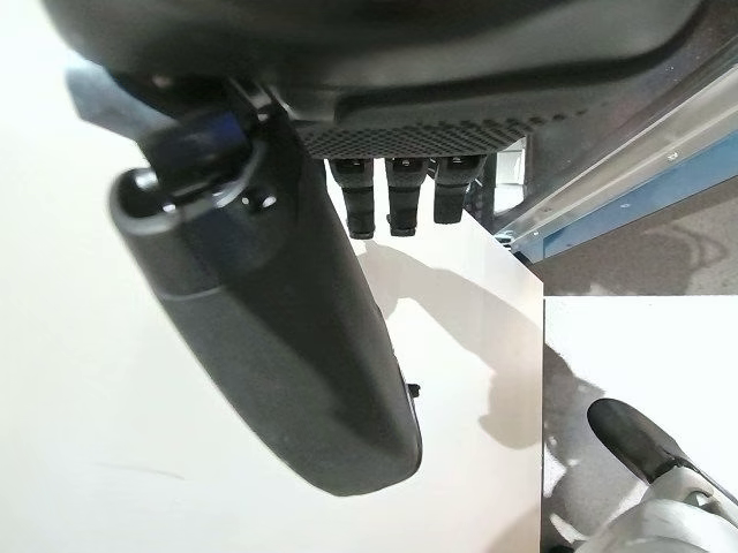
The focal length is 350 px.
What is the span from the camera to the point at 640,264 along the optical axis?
0.560m

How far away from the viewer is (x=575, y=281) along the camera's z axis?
598 millimetres

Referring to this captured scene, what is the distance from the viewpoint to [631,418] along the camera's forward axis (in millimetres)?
490

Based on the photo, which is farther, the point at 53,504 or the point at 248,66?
the point at 53,504

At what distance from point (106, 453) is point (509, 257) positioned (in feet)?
1.682

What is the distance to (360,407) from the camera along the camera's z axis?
7.3cm

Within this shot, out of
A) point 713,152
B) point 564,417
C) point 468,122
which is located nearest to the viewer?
point 468,122

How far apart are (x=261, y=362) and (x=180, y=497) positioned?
0.377 feet

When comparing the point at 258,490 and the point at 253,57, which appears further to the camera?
the point at 258,490

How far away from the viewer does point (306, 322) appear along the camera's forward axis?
0.059 m

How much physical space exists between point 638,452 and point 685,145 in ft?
1.345

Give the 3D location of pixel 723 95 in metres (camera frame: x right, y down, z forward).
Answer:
(0.216, -0.116, 0.209)

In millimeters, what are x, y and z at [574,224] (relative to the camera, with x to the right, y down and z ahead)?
(215, -64, 366)

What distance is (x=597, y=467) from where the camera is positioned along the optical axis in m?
0.529

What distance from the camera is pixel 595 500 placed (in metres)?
0.520

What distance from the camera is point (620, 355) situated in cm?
54.4

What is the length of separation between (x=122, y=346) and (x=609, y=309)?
25.51 inches

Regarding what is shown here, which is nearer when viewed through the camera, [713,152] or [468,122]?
[468,122]

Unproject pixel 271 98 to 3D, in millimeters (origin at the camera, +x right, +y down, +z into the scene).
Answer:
(-14, -27, 50)

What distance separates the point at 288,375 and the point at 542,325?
63.7cm

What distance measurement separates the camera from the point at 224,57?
4.1 cm

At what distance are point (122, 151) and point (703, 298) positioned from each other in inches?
27.47

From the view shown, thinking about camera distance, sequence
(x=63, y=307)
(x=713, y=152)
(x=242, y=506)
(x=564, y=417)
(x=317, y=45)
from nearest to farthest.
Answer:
(x=317, y=45)
(x=63, y=307)
(x=242, y=506)
(x=713, y=152)
(x=564, y=417)
